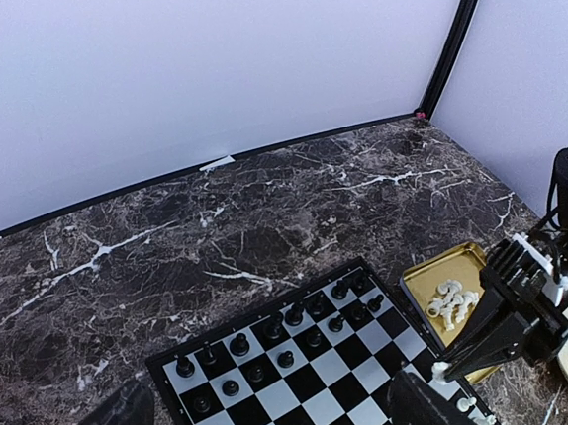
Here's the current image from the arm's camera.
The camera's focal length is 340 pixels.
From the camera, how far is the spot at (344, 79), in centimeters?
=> 59.6 cm
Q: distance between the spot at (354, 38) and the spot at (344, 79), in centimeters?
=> 8.4 cm
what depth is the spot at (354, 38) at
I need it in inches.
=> 21.1 in
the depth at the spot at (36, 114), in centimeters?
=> 31.9 cm
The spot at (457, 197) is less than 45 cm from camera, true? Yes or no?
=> no
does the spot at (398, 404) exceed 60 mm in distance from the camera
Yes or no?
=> yes
